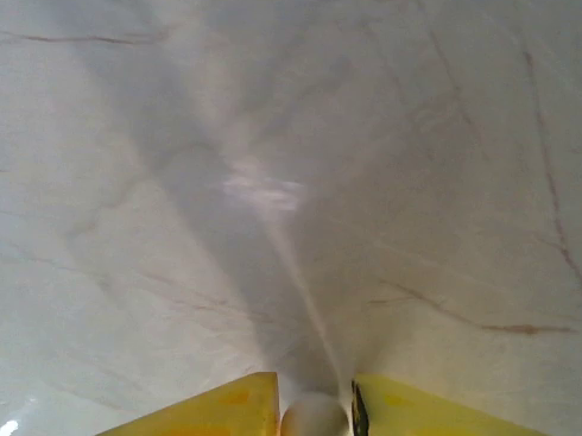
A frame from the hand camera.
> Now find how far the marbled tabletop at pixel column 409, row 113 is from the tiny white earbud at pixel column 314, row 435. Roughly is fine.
The distance is about 0.06 meters.
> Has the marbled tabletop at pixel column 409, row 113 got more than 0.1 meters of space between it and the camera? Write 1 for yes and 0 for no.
0
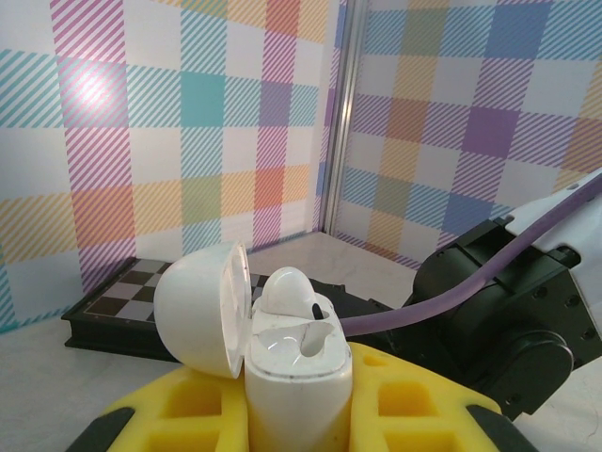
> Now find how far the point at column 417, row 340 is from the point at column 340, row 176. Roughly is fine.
The distance is about 0.77 meters.
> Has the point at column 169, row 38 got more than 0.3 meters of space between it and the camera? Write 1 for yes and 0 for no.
1
